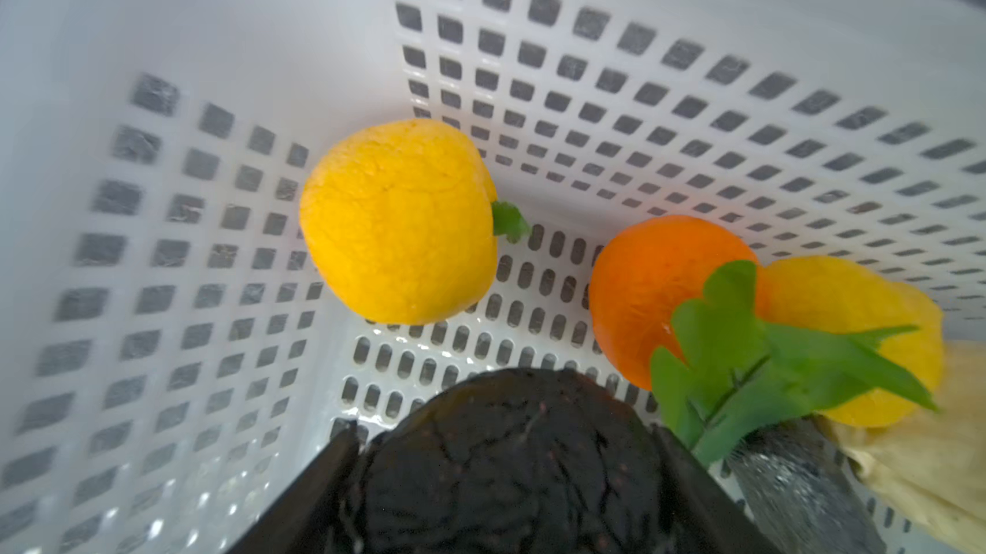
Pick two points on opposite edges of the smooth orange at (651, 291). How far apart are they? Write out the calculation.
Physical size ≈ 5.5 cm
Opposite edges: (604, 352), (707, 221)
Size in pixels = √((707 − 604)² + (352 − 221)²) = 167 px
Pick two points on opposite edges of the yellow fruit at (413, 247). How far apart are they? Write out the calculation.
Physical size ≈ 5.7 cm
Opposite edges: (364, 130), (444, 318)
Size in pixels = √((444 − 364)² + (318 − 130)²) = 204 px
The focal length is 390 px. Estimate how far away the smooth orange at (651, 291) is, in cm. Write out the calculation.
Distance from the camera = focal length × physical size / size in pixels = 390 × 5.5 / 167 = 12.8 cm
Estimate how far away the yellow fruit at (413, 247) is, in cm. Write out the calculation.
Distance from the camera = focal length × physical size / size in pixels = 390 × 5.7 / 204 = 10.9 cm
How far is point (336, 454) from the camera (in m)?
0.073
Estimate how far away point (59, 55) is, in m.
0.069
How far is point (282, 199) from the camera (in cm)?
12.6
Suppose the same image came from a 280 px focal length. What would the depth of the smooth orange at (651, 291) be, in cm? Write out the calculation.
Distance from the camera = focal length × physical size / size in pixels = 280 × 5.5 / 167 = 9.2 cm
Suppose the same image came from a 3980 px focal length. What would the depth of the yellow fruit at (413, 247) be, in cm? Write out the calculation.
Distance from the camera = focal length × physical size / size in pixels = 3980 × 5.7 / 204 = 111.2 cm
